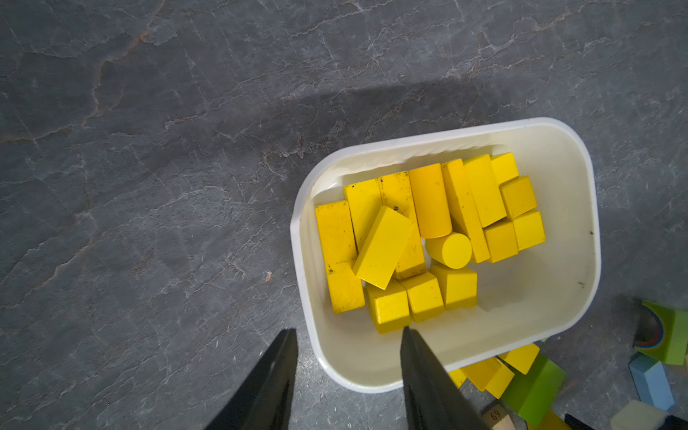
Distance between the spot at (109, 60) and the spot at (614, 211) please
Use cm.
~52.7cm.
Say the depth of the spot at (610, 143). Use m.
~0.279m.
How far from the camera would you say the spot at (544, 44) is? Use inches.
~10.2in.
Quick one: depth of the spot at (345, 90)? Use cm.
~22.3cm.
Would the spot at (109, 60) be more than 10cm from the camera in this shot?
Yep.
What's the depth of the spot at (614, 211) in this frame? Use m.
~0.284m.
